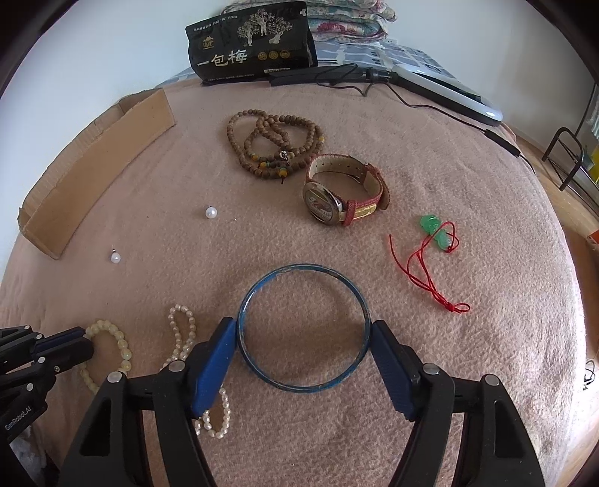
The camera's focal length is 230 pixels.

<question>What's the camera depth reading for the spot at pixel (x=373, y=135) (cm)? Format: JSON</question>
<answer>{"answer_cm": 21}</answer>
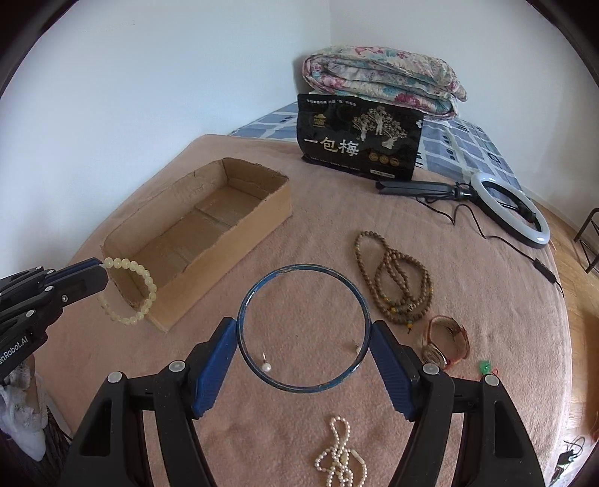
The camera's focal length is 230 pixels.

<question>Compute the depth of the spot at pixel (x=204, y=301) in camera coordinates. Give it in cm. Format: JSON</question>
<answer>{"answer_cm": 26}</answer>
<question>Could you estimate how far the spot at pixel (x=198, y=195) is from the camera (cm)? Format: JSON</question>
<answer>{"answer_cm": 37}</answer>
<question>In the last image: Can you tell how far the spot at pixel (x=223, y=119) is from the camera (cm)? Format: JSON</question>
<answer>{"answer_cm": 62}</answer>
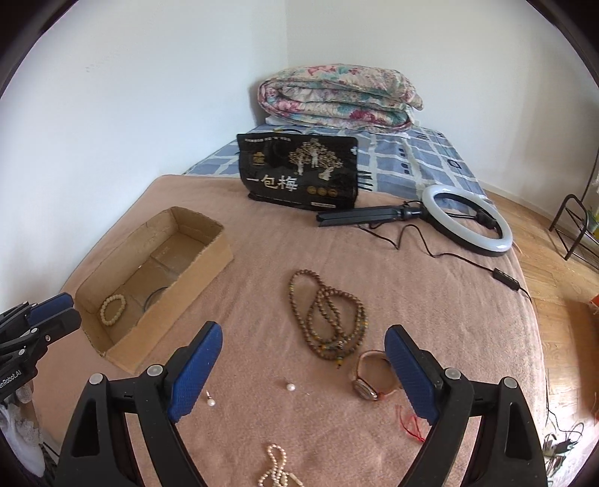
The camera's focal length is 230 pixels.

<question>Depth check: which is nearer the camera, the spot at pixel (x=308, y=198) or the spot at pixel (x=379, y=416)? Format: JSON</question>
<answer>{"answer": "spot at pixel (x=379, y=416)"}</answer>
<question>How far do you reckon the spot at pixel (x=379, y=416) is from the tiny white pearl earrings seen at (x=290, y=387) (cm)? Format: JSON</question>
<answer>{"answer_cm": 10}</answer>
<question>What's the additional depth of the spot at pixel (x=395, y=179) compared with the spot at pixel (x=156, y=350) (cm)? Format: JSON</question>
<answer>{"answer_cm": 31}</answer>
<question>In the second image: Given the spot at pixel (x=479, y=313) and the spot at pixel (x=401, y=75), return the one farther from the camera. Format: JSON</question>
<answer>{"answer": "spot at pixel (x=401, y=75)"}</answer>
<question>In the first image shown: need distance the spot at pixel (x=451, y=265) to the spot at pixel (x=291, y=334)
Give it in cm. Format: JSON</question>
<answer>{"answer_cm": 11}</answer>
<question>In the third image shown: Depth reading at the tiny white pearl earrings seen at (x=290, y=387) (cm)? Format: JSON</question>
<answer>{"answer_cm": 22}</answer>
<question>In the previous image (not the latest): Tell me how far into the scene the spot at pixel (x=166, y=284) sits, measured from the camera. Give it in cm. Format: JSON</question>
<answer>{"answer_cm": 19}</answer>
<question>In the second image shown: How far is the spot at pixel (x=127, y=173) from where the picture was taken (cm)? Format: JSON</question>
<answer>{"answer_cm": 41}</answer>
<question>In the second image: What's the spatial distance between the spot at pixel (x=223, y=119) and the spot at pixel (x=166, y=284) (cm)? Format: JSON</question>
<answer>{"answer_cm": 66}</answer>
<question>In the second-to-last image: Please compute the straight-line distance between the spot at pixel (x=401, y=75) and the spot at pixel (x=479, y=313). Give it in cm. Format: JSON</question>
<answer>{"answer_cm": 99}</answer>
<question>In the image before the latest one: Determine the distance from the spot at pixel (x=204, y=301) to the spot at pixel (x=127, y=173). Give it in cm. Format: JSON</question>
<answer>{"answer_cm": 43}</answer>
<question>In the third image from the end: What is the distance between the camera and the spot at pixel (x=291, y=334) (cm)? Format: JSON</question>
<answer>{"answer_cm": 12}</answer>
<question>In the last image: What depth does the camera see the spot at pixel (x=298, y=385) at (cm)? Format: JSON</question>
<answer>{"answer_cm": 23}</answer>
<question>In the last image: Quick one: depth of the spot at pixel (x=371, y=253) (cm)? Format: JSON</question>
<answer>{"answer_cm": 37}</answer>
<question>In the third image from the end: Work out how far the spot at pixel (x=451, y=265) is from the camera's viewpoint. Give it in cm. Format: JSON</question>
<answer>{"answer_cm": 13}</answer>
